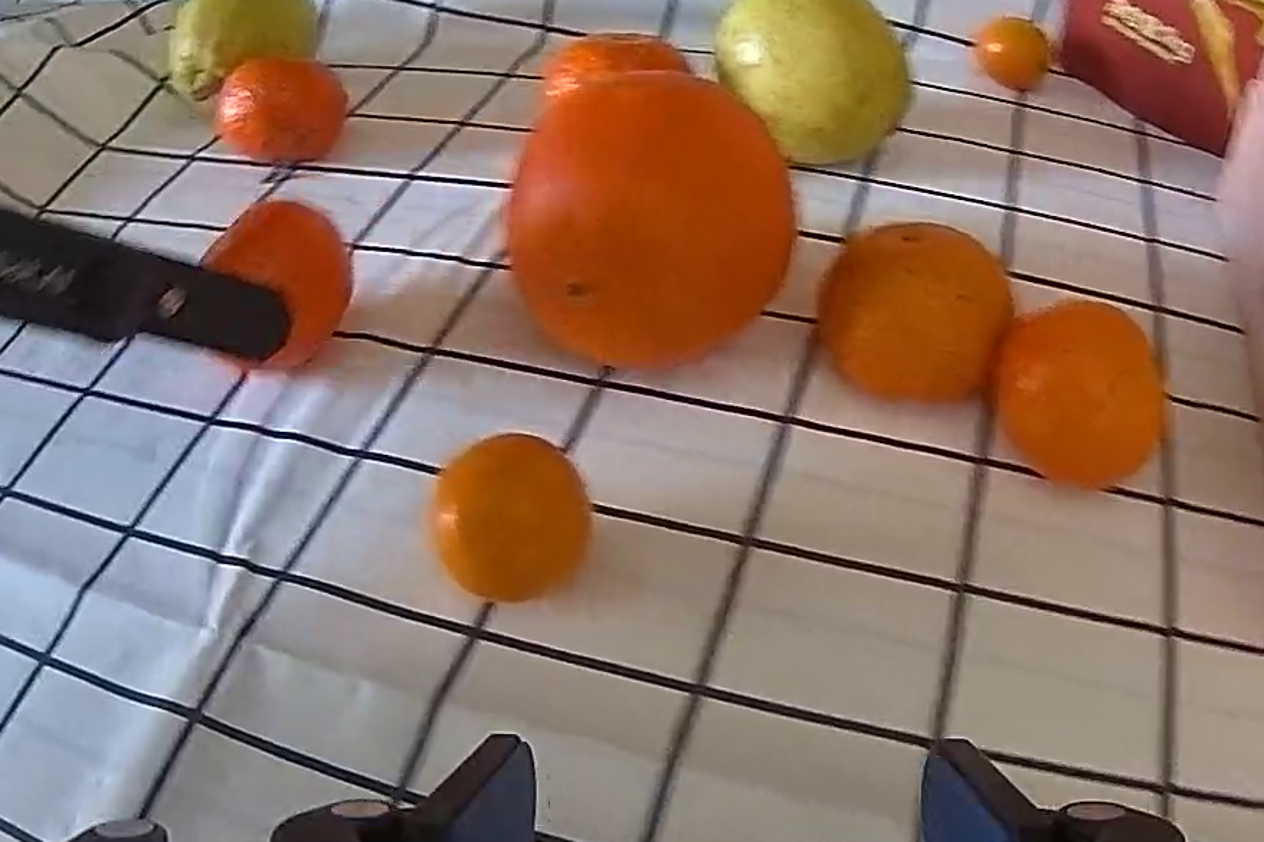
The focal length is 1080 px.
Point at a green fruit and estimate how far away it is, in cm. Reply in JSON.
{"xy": [811, 52], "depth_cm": 30.0}
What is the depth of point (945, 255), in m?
0.24
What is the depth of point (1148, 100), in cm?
36.8
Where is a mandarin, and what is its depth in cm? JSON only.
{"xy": [651, 222], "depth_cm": 22.2}
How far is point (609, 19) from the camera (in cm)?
39.1
